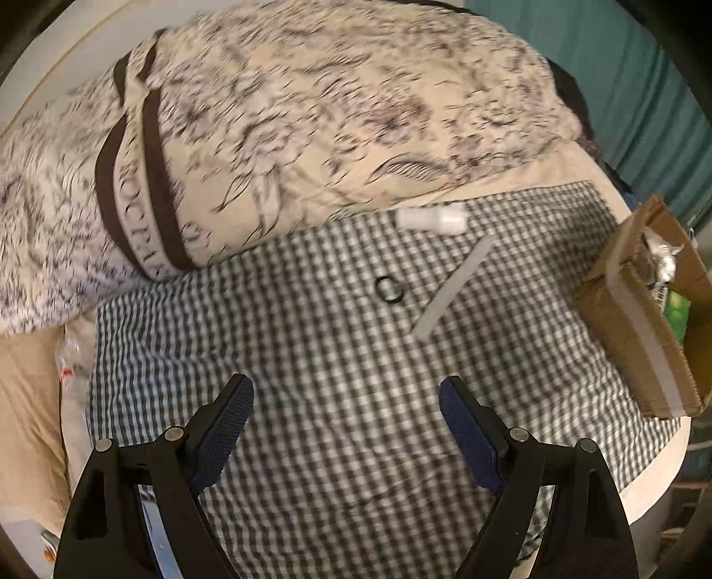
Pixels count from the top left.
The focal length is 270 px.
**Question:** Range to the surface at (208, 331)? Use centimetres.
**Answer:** about 31.9 cm

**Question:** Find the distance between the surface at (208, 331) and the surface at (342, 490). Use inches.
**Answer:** about 9.9 in

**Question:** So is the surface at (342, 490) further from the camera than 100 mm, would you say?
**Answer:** yep

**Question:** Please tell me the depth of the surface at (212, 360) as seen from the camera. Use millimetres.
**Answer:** about 308 mm

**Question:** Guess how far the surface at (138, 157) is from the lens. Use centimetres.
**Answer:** about 23.4 cm

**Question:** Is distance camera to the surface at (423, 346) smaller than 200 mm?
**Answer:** nope

